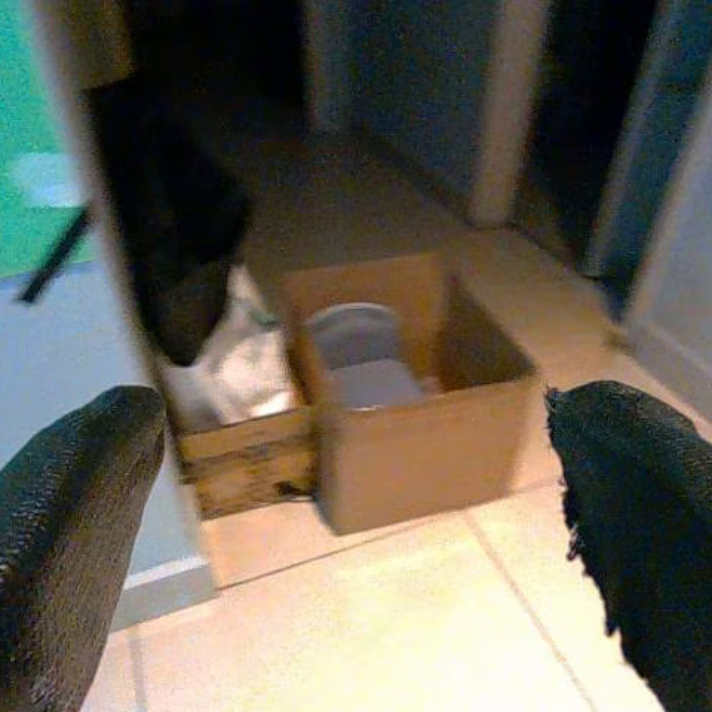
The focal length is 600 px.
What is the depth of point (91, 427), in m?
0.078
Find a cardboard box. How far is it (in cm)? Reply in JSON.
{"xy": [398, 463], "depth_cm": 83.3}
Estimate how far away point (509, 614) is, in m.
0.804
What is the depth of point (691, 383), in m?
1.036
